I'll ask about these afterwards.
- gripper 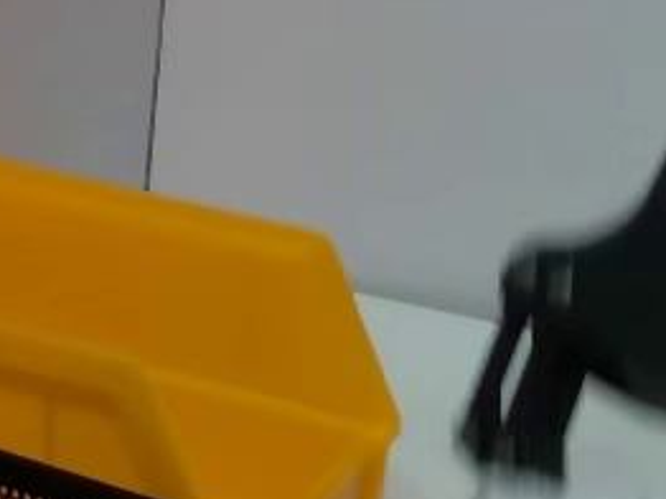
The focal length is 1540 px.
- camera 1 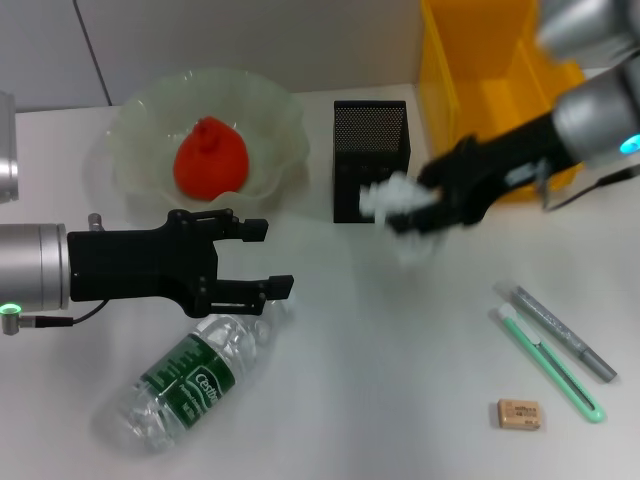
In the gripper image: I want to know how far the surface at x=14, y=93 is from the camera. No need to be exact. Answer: 70 cm
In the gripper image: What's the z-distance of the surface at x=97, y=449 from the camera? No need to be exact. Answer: 41 cm
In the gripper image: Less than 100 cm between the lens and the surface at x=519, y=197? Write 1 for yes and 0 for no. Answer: 1
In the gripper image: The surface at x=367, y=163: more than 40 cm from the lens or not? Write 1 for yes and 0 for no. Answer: 1
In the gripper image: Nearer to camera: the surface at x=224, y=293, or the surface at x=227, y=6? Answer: the surface at x=224, y=293
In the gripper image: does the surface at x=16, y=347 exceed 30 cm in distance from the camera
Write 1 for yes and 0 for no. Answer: 1
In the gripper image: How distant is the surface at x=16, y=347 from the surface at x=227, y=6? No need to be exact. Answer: 44 cm
